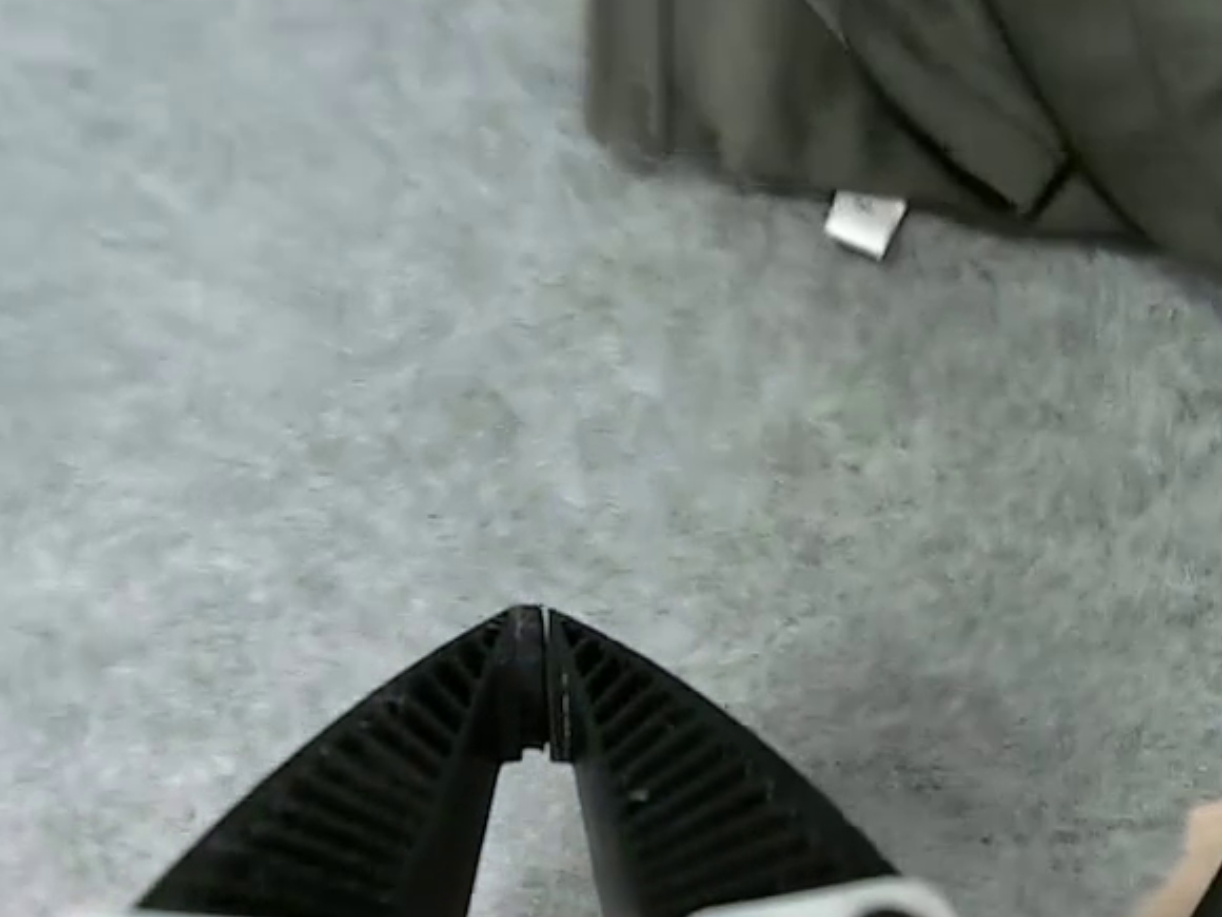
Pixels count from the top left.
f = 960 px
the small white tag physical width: 1.6 cm
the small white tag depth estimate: 21.8 cm
